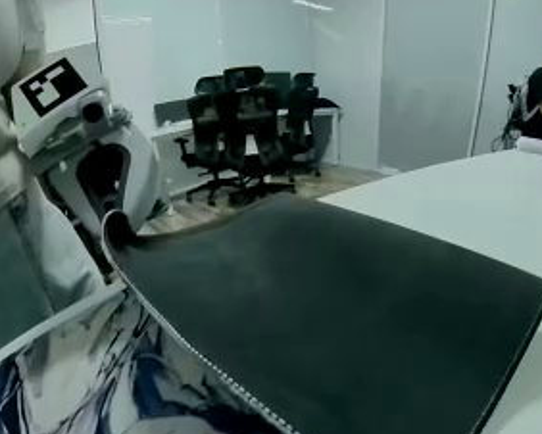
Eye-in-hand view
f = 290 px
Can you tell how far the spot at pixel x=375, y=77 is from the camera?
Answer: The camera is 3.31 m from the spot at pixel x=375, y=77.
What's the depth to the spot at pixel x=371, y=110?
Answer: 3.47 m or so.
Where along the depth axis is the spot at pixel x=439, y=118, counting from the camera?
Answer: It's 2.79 m away.
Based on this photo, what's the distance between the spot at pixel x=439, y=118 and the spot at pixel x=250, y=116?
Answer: roughly 1.87 m
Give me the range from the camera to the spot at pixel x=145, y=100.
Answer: I'd say 3.13 m.
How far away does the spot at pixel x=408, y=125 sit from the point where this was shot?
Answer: The spot at pixel x=408, y=125 sits about 3.11 m away.
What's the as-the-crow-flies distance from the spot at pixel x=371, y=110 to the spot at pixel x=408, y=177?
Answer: Around 3.30 m.
